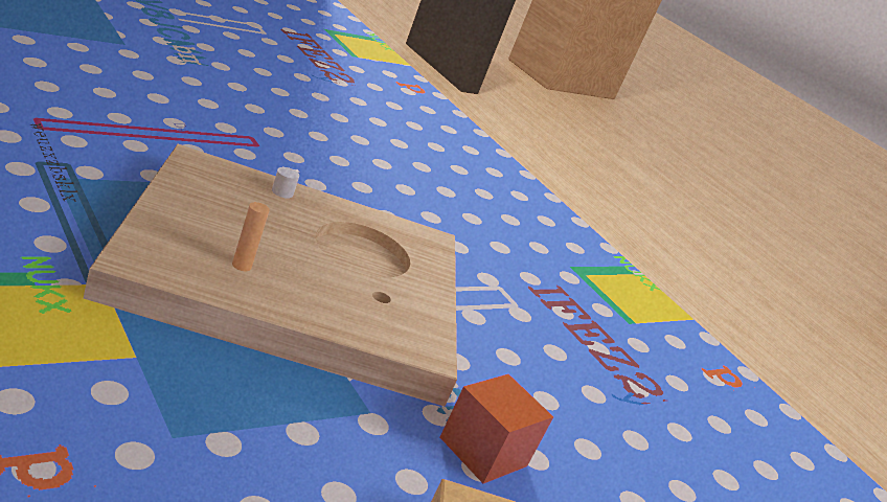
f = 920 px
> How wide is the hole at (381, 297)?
0.8 centimetres.
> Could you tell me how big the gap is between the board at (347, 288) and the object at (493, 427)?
1.3 centimetres.
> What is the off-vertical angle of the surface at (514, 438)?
0°.
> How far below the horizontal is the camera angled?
26°.
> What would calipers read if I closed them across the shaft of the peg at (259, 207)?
0.8 centimetres.
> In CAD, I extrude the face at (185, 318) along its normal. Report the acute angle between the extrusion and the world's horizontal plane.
0°.
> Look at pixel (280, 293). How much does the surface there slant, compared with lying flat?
0°.
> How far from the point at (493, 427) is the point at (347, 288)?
9.2 centimetres.
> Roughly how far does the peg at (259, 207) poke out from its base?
2.7 centimetres.
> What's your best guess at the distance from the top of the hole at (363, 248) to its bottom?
0.6 centimetres.
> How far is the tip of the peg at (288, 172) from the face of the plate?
1.1 centimetres.
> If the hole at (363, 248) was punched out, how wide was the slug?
4.4 centimetres.
